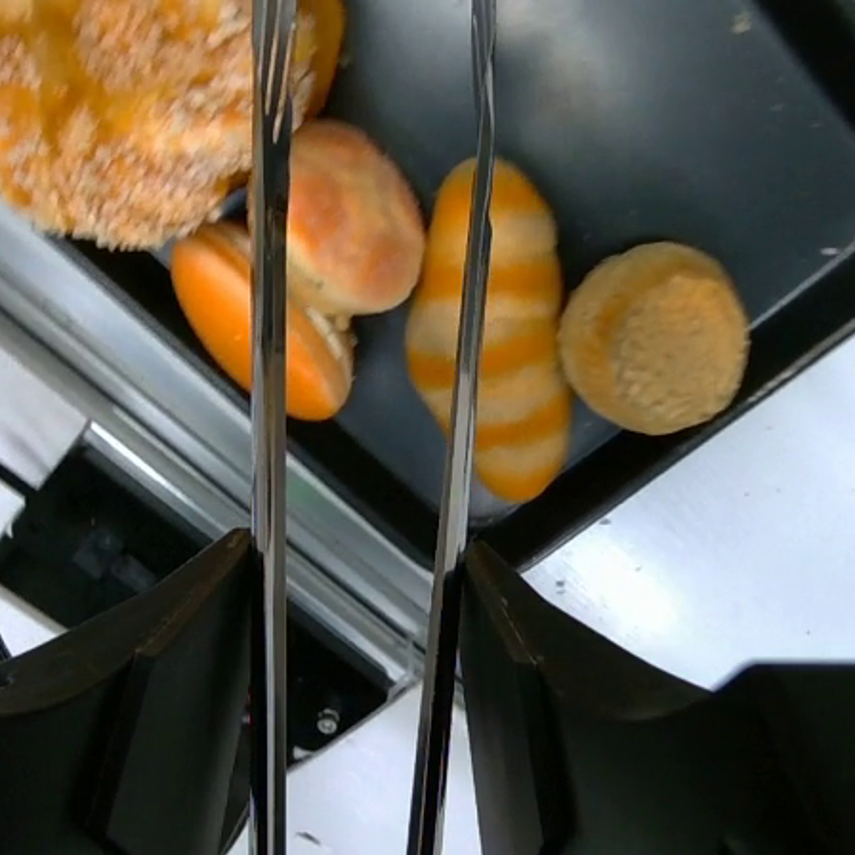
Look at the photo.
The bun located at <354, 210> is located 13 cm from the end effector's fingertips.
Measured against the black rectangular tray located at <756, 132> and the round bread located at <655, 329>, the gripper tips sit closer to the round bread.
